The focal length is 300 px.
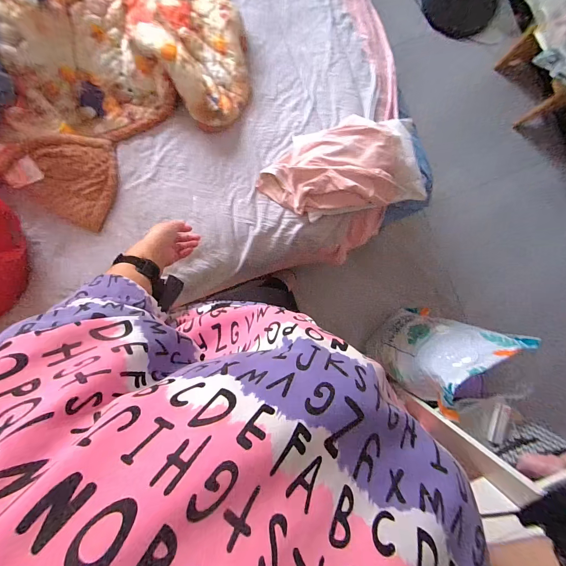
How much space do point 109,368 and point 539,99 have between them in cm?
192.1

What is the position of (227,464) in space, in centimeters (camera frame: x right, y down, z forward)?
(-2.9, 9.4, 15.4)

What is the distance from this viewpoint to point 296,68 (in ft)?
3.13

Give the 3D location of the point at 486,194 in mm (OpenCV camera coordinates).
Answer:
(1111, -483, 1641)

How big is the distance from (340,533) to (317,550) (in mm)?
18

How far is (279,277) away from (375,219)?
52.3cm

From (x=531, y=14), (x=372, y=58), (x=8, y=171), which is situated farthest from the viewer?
(x=531, y=14)

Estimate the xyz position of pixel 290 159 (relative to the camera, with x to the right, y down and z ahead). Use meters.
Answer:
(0.023, -0.386, 0.938)

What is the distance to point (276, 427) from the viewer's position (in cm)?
17.6

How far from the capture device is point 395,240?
5.136 feet

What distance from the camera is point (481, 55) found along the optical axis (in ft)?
4.90

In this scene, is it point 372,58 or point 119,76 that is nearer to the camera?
point 119,76

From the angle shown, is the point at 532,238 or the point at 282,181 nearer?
the point at 282,181

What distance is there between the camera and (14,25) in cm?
74.0

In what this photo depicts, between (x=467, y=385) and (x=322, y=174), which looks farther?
(x=467, y=385)

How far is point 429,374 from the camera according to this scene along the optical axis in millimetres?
1012

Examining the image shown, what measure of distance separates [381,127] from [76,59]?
0.87 m

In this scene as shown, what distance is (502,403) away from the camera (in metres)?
0.95

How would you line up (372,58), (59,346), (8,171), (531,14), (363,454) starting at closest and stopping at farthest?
(363,454), (59,346), (8,171), (372,58), (531,14)

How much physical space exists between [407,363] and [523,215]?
1036 mm

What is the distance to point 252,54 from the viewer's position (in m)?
0.95

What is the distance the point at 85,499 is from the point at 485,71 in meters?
2.11

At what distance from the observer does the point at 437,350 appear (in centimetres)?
104.4
